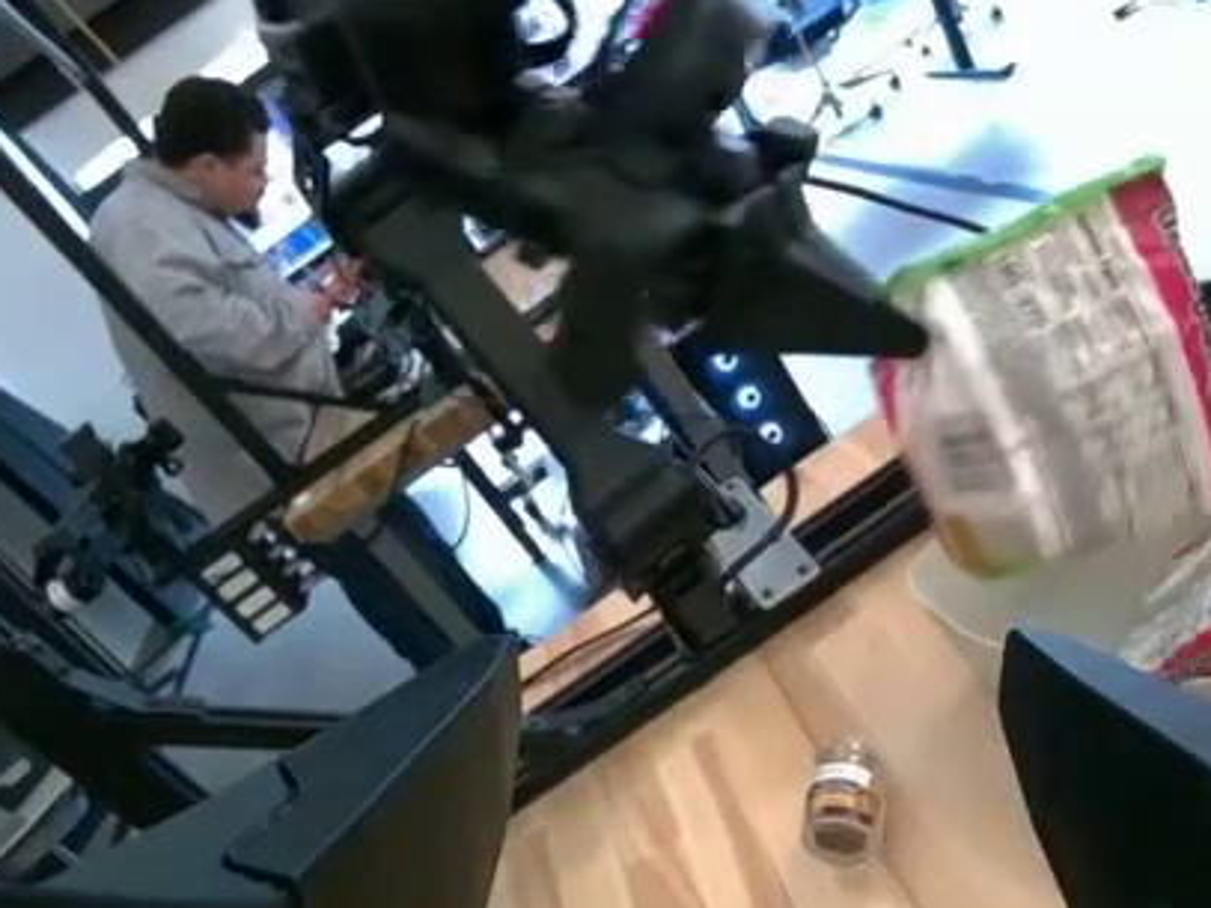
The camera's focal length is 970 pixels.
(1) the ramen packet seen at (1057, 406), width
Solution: 108 millimetres.
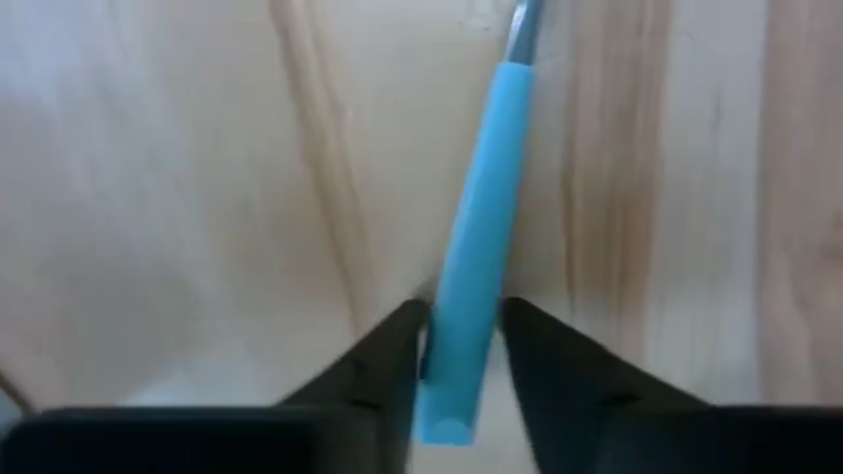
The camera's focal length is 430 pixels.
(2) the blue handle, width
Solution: 12 millimetres.
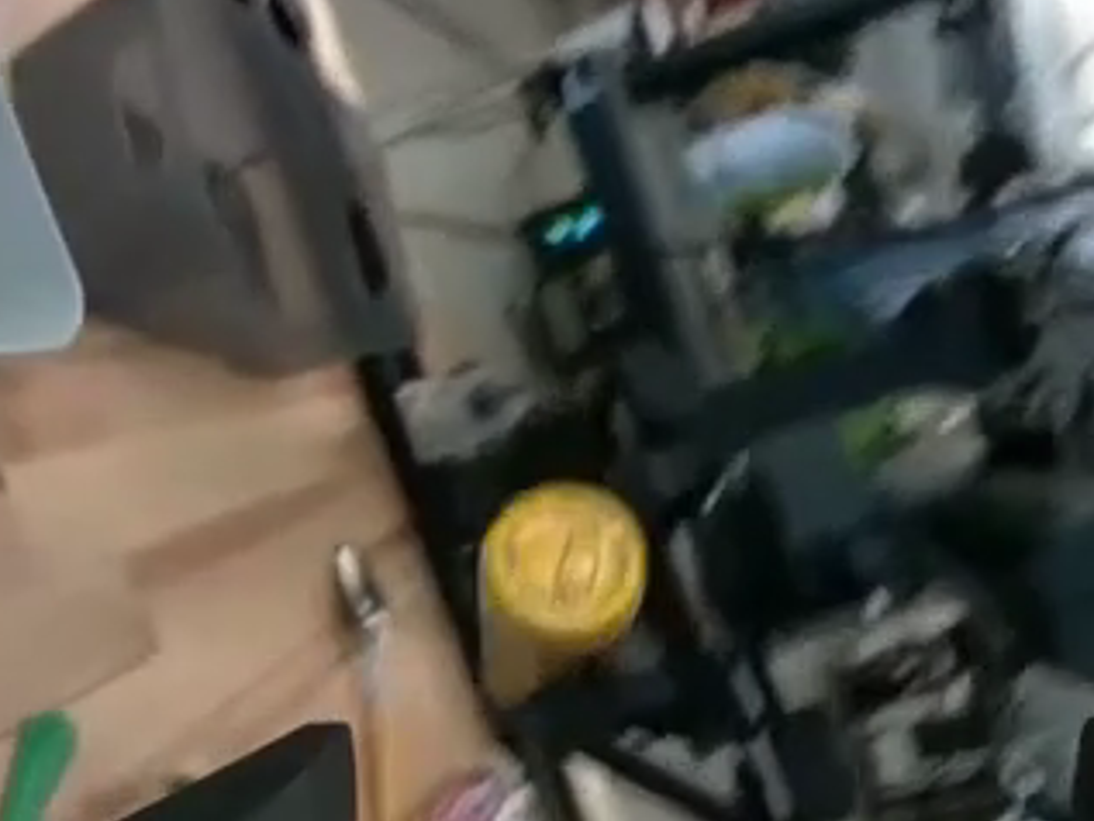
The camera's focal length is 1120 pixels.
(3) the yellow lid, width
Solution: 49 millimetres.
